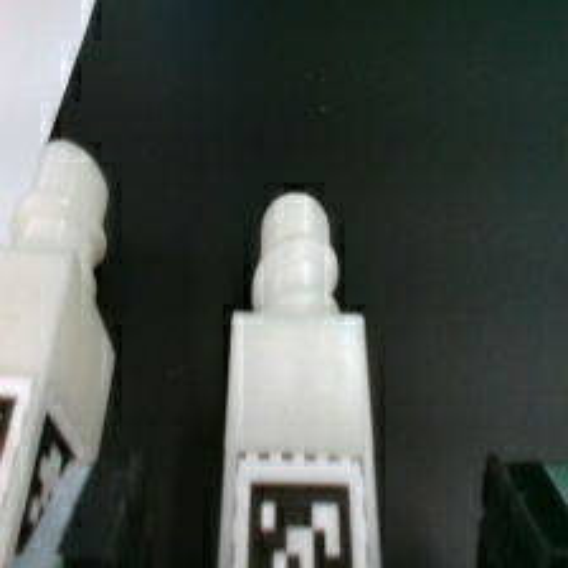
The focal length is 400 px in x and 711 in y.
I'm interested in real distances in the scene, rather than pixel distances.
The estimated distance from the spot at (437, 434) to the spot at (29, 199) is 12 cm.
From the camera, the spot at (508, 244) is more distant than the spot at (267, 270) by 3 cm.
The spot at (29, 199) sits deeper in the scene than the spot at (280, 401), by 3 cm.
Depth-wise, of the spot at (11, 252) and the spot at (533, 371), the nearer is the spot at (11, 252).
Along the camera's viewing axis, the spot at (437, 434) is 12 cm out.
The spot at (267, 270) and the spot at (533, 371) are 8 cm apart.
